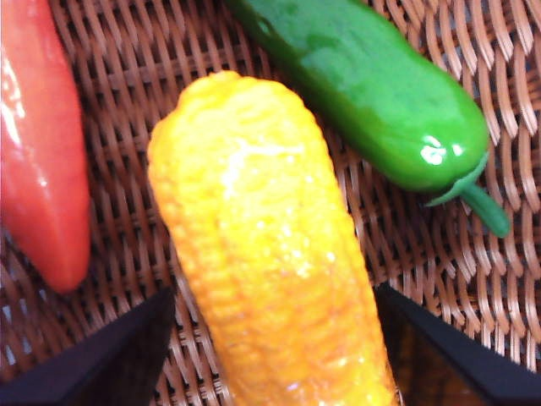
Question: If I push the green cucumber from its right side, will it move away from the centre or toward the centre of the photo? Format: JSON
Answer: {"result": "toward the centre"}

Question: From the camera's view, does the red-orange carrot add to the count of things on the gripper's left side? Format: JSON
Answer: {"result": "yes"}

Question: To slide the green cucumber away from the centre of the photo, which side of it should you push on, right or left? Format: JSON
Answer: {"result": "left"}

Question: Seen from the wrist camera, if the red-orange carrot were carried over to a box held by the gripper, which way would the red-orange carrot move, left or right? Format: JSON
Answer: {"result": "right"}

